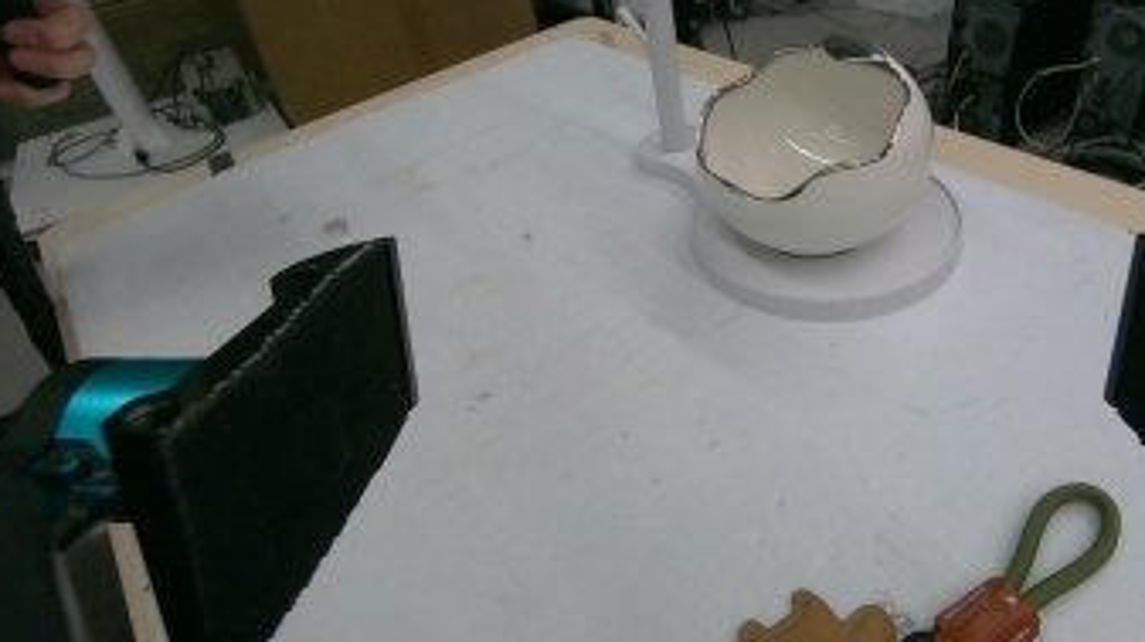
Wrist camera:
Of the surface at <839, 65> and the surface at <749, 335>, the surface at <839, 65> is higher.
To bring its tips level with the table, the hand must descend 212 millimeters.
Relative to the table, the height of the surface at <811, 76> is 90 millimeters.
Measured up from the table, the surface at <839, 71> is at 98 millimeters.
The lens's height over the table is 283 millimeters.
